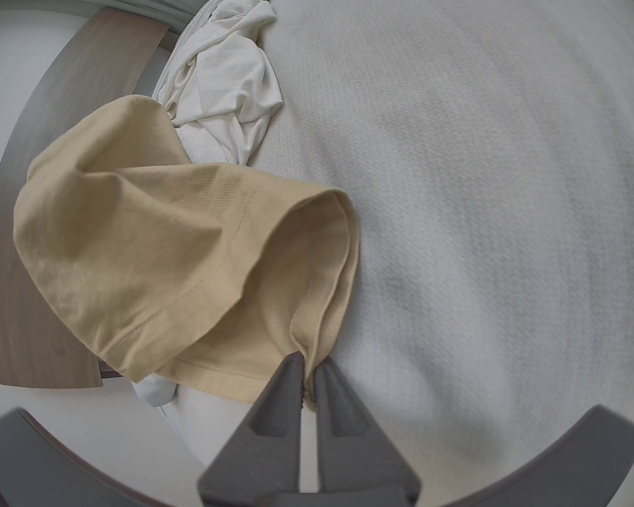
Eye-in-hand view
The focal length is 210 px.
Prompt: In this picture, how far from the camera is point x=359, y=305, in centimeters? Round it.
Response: around 9 centimeters

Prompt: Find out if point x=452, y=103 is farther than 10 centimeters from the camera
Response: no

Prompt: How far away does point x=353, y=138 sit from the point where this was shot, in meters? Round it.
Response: around 0.09 meters

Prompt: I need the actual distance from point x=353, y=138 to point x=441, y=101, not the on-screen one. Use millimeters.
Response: around 40 millimeters

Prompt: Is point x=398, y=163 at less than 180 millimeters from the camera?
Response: yes

